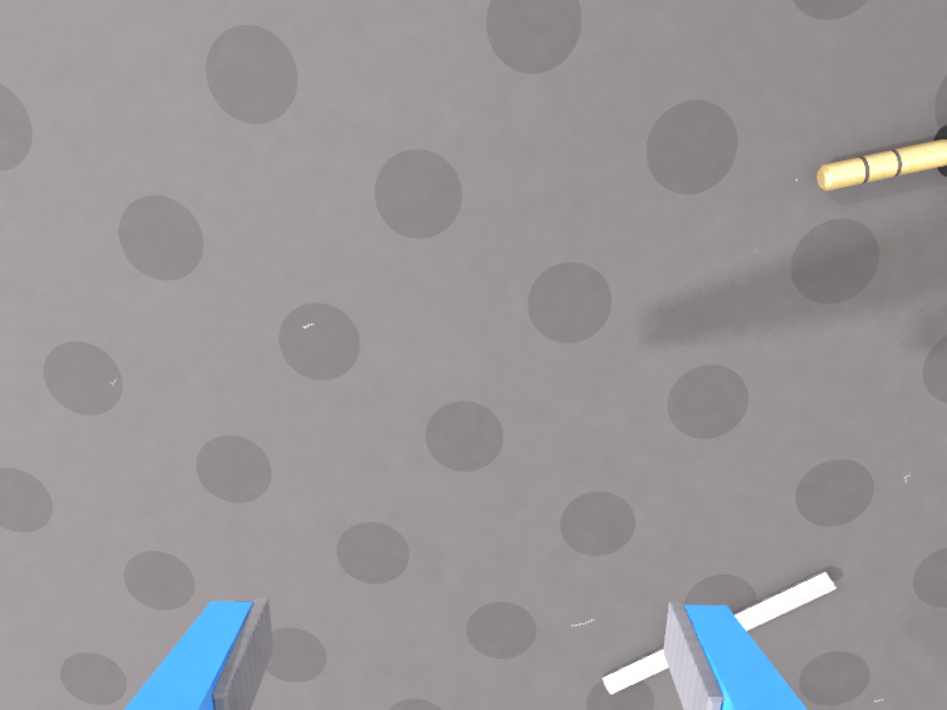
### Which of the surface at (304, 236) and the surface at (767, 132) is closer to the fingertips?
The surface at (304, 236).

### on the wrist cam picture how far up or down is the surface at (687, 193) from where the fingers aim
Up 58 millimetres.

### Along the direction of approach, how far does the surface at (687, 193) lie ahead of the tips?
92 millimetres.

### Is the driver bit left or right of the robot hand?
Right.

